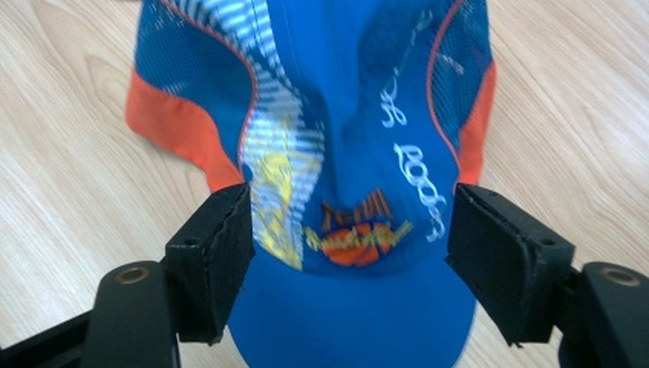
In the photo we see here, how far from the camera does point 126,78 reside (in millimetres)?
206

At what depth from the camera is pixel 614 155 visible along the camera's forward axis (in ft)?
0.711

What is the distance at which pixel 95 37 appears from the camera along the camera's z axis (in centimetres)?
20.9

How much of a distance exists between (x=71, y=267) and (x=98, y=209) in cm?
3.5

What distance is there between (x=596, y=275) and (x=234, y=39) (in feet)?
0.409

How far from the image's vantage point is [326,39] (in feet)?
0.364

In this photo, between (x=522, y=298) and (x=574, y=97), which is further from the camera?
(x=574, y=97)

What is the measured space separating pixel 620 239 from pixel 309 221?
0.206m

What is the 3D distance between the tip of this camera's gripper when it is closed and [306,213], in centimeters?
2.6

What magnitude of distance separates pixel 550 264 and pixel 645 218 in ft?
0.705

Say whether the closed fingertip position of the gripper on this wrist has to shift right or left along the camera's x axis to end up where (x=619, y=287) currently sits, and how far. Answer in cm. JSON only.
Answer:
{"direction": "right", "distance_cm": 4.4}

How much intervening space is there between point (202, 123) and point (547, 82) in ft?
0.730

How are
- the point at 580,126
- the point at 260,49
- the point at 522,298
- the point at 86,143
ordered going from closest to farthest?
1. the point at 522,298
2. the point at 260,49
3. the point at 86,143
4. the point at 580,126

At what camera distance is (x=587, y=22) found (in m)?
0.232

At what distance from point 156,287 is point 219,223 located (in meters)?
0.020

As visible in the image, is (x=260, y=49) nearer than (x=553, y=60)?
Yes

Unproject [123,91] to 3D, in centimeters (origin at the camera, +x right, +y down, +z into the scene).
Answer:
(-12.4, -5.8, 20.4)

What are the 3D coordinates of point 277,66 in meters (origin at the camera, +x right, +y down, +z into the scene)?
(-0.016, -0.041, 0.117)

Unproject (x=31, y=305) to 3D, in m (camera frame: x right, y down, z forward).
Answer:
(-0.160, 0.066, 0.181)

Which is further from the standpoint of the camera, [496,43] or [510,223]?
[496,43]

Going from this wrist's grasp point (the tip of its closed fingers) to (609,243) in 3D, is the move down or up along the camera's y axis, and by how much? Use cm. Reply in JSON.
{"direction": "down", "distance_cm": 2.8}

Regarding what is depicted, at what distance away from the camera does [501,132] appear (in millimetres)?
214

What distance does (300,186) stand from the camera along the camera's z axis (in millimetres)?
131

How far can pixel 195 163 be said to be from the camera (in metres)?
0.193

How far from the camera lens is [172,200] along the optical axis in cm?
19.5

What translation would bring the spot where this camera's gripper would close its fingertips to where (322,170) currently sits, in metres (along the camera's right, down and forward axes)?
(-0.009, -0.013, 0.013)

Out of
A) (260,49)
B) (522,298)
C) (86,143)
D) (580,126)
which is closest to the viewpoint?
(522,298)
